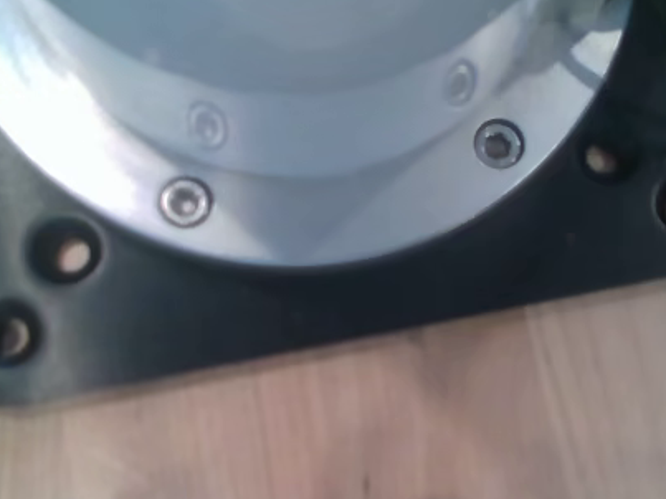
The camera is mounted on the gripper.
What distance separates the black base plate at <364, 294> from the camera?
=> about 0.181 m
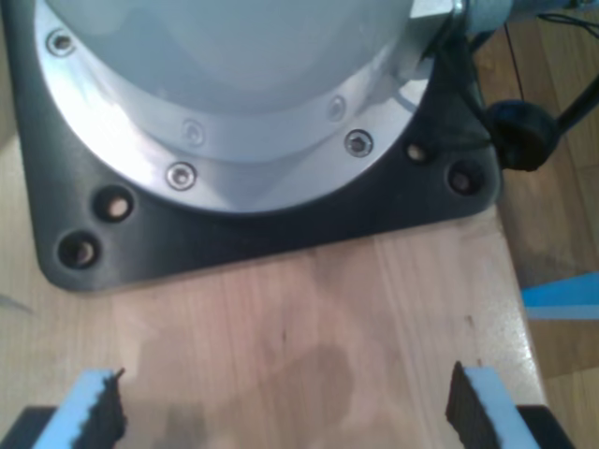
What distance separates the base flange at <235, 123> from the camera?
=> about 0.146 m
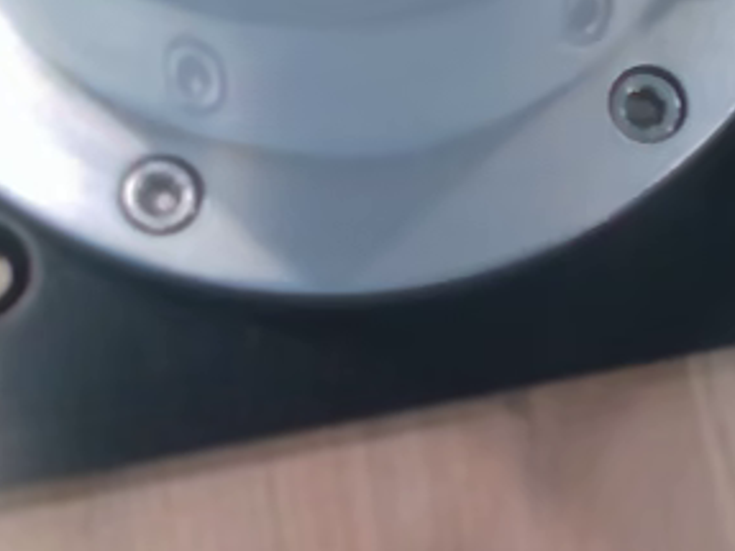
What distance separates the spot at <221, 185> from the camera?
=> about 0.173 m
